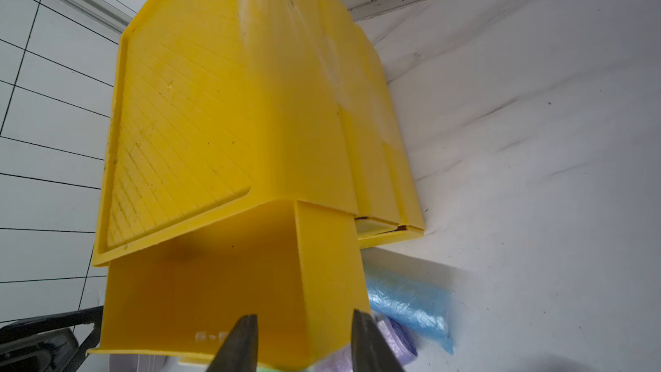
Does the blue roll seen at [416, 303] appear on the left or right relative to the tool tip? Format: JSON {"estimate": "right"}
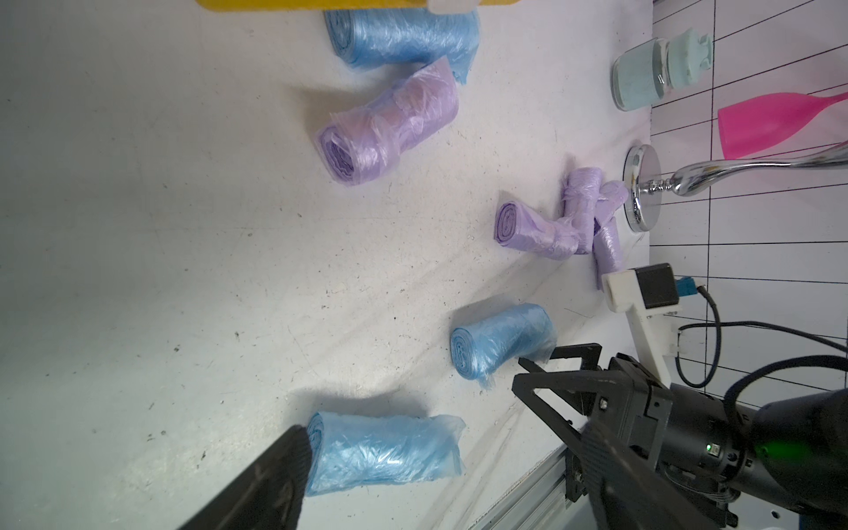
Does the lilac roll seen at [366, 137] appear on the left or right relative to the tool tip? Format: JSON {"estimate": "left"}
